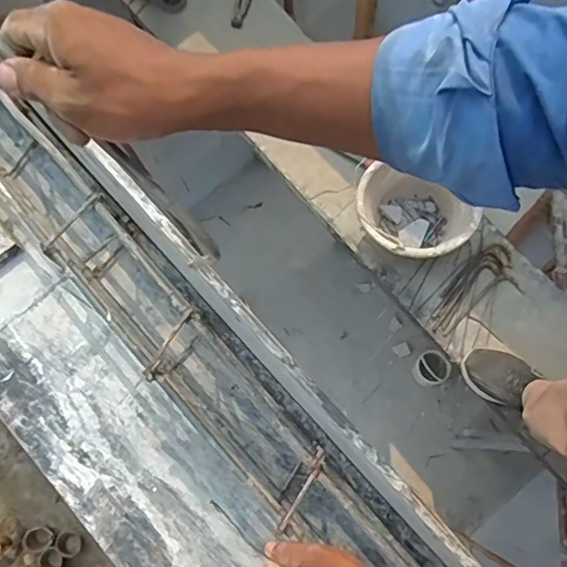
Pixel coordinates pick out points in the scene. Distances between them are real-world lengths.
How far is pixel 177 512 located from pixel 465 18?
0.617m

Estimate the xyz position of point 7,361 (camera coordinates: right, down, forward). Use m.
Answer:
(-0.372, 0.109, 0.741)

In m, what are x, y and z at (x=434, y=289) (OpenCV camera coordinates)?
(0.353, 0.019, 1.262)

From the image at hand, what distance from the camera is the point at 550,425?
0.995 metres

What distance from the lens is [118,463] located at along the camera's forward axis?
69.4cm

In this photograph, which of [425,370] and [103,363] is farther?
[425,370]

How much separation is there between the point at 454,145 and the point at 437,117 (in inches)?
0.87

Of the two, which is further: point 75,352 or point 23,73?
point 75,352

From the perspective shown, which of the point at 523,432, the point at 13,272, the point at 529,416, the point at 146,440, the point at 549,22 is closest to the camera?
the point at 549,22

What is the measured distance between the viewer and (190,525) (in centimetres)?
66.6

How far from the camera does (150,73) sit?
1.097ft

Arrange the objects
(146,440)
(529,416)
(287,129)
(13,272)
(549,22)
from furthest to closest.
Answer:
(529,416) > (13,272) > (146,440) > (287,129) > (549,22)

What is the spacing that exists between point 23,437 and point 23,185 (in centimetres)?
35.6

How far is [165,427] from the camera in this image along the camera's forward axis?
2.316 feet

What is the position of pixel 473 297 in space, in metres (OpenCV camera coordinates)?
(0.442, 0.038, 1.252)

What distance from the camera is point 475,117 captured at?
0.298 meters

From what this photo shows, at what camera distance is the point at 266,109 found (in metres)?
0.336

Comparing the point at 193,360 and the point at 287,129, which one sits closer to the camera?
the point at 287,129

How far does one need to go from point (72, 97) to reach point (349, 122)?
165mm

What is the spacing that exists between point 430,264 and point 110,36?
103.7cm

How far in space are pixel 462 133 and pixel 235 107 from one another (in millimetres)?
133

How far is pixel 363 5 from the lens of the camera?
1.574 meters

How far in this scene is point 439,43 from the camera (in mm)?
293
